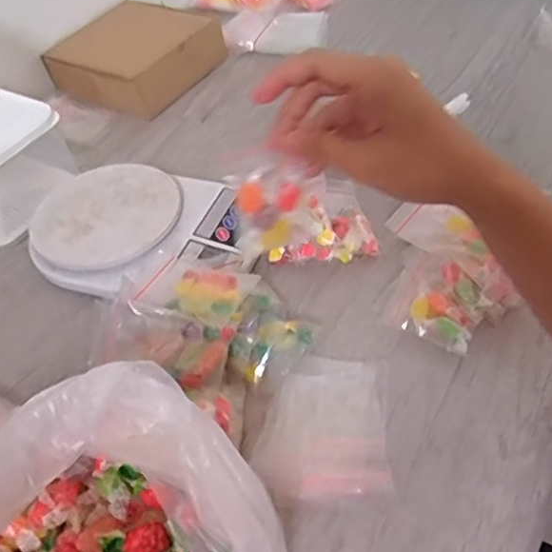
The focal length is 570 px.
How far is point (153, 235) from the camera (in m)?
0.51
